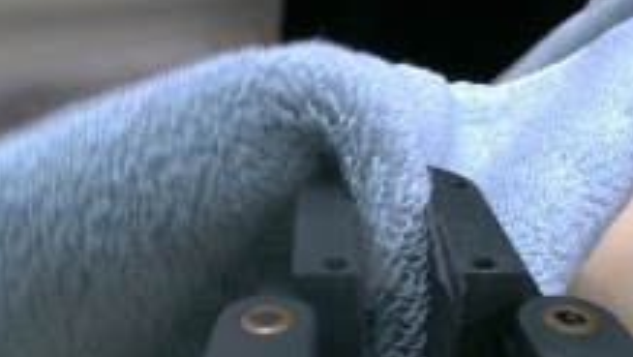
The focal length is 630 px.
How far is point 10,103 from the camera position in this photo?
154.7 centimetres

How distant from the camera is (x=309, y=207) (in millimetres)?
96

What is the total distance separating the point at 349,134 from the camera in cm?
10.4

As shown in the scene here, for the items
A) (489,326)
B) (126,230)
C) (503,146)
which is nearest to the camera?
(489,326)

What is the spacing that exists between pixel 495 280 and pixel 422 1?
1.347 m

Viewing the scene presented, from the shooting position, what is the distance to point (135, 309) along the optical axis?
115 mm

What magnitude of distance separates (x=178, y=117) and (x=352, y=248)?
43 mm

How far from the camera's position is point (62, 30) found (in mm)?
1526

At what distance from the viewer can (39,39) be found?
4.918ft

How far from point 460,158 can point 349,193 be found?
0.219 ft

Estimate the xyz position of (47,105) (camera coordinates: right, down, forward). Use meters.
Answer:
(-0.698, -0.189, 1.634)

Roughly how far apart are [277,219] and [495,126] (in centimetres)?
8.5

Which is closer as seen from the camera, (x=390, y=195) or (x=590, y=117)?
(x=390, y=195)

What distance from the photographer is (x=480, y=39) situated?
4.254ft

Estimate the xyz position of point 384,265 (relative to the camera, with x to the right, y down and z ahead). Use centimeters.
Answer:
(1.0, 1.3, 9.5)

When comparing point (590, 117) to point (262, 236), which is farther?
point (590, 117)

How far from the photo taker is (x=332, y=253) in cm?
8.4

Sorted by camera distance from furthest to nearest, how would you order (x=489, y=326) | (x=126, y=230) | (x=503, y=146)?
1. (x=503, y=146)
2. (x=126, y=230)
3. (x=489, y=326)

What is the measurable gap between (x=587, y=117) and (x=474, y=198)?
0.085 metres

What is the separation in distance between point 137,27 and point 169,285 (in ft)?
5.512

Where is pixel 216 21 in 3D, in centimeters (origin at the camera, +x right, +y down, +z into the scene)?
(-29.4, -46.2, 185.5)

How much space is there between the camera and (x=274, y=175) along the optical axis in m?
0.110
